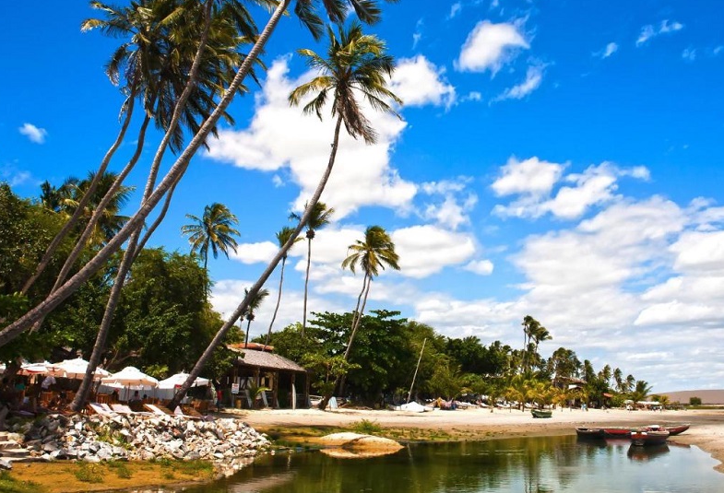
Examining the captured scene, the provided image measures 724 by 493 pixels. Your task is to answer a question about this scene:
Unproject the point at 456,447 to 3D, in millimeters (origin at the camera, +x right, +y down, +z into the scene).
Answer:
(5490, 11723, 35273)

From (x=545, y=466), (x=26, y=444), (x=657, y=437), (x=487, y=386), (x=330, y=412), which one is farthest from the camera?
(x=487, y=386)

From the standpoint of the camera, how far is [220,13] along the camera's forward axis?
24206 millimetres

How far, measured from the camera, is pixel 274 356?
52.3 m

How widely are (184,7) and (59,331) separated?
1529cm

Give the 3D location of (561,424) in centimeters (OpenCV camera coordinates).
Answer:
(1909, 1705, 5790)

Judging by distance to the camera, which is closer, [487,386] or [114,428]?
[114,428]

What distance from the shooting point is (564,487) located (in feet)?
71.4

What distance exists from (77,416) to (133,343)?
1338 cm

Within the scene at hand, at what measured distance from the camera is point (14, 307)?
60.2 ft

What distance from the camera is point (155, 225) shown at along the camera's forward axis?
27.4 m

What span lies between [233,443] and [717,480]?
65.0 ft

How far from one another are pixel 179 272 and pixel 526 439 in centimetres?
2695

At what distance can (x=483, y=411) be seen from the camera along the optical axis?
233ft

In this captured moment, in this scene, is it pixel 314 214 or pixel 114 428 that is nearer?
pixel 114 428

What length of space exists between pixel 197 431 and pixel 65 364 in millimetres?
6376

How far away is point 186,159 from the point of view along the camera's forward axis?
58.7 ft

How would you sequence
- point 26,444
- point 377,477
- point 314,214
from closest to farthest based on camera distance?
point 26,444, point 377,477, point 314,214

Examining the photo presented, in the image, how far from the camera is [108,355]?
36774 mm

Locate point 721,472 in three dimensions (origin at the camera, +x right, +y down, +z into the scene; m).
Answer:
(15.65, 9.83, 26.27)

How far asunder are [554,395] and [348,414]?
40626 millimetres

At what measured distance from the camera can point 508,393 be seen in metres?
74.6

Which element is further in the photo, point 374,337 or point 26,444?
point 374,337
